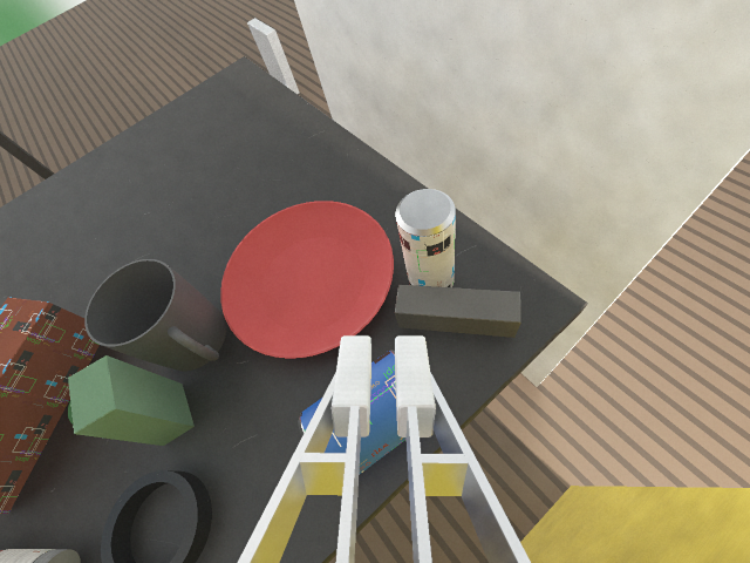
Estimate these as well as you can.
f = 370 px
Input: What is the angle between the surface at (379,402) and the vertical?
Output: 80°
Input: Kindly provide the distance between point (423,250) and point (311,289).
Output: 7 inches
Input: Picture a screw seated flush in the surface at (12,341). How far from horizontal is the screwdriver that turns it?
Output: 90°
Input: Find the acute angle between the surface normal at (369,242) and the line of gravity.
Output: 32°
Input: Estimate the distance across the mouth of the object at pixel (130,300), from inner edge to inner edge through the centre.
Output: 4 inches
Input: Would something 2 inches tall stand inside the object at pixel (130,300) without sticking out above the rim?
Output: yes
